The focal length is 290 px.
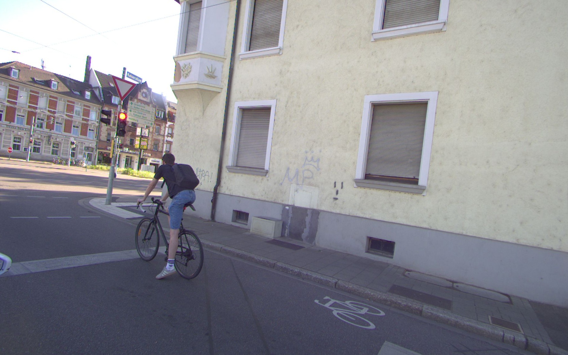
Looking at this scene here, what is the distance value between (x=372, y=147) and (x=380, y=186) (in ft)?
3.17

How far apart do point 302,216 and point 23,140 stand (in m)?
56.7

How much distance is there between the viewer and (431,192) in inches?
236

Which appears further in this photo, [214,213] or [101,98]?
[101,98]

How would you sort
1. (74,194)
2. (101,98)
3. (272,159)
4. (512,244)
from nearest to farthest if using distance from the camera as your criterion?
1. (512,244)
2. (272,159)
3. (74,194)
4. (101,98)

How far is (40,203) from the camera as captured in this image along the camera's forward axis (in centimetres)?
881

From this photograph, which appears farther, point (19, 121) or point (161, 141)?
point (161, 141)

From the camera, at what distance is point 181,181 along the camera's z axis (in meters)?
4.15

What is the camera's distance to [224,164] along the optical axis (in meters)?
9.03

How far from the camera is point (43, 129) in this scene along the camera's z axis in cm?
4763

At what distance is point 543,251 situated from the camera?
502cm

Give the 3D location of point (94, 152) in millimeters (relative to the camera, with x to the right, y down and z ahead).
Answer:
(-35415, -5894, 54227)

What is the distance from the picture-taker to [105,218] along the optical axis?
26.4ft

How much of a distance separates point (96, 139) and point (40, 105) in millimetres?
9410

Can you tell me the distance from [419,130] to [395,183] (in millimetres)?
1209

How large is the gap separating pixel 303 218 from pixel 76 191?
11.2m

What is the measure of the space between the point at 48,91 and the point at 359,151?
58.2 m

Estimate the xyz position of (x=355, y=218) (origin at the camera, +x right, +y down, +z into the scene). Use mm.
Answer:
(1621, 731, 6739)

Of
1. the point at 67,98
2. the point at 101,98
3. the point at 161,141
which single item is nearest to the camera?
the point at 67,98

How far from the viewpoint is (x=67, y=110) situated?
4997 centimetres

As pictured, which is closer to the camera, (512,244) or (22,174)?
(512,244)

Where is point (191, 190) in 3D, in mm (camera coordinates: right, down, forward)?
(-1398, 65, 4345)

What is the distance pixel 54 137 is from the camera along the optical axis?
48.8m
